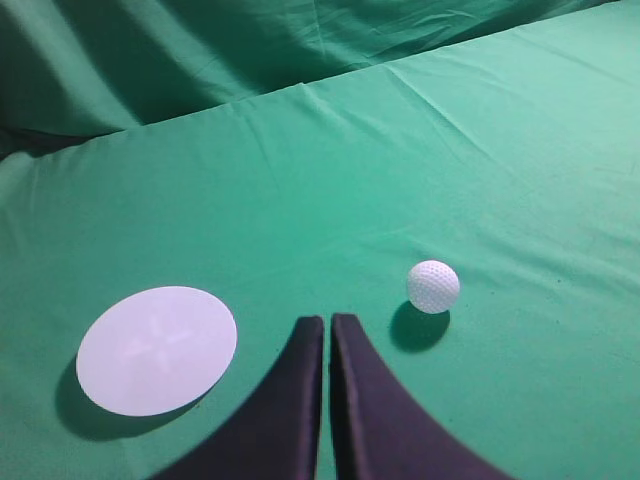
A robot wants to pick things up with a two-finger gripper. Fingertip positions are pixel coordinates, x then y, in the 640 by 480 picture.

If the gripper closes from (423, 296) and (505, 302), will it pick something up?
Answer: No

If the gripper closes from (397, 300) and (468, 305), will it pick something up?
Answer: Yes

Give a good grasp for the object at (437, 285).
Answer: [[393, 297], [473, 301]]

